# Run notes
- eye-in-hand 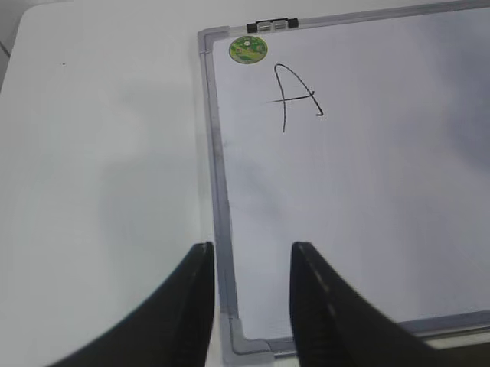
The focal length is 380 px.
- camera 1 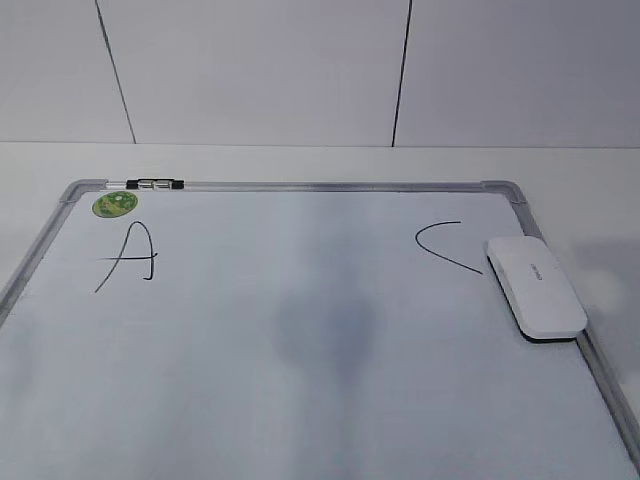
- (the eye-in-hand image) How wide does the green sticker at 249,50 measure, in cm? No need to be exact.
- The green sticker at 249,50: about 6 centimetres.
